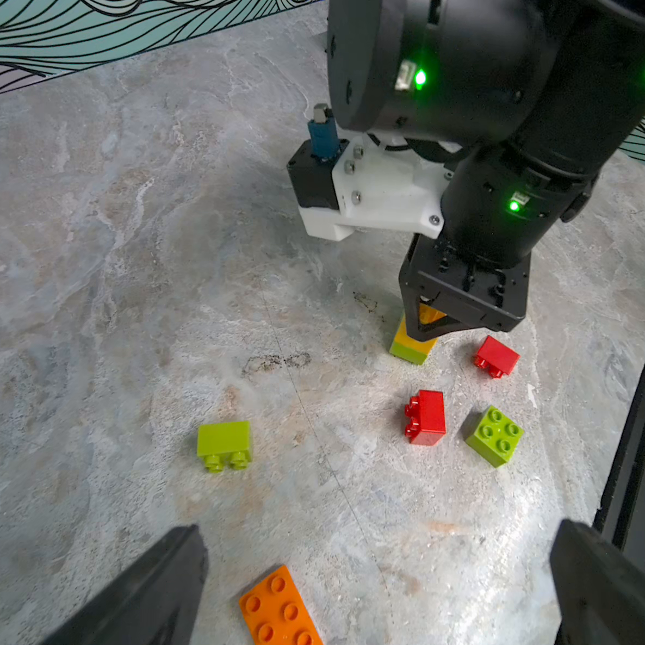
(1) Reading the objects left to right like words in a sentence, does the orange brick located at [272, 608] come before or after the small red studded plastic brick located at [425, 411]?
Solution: before
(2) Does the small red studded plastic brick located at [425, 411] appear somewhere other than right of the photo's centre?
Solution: no
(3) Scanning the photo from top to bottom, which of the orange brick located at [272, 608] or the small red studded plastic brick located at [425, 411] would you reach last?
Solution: the orange brick
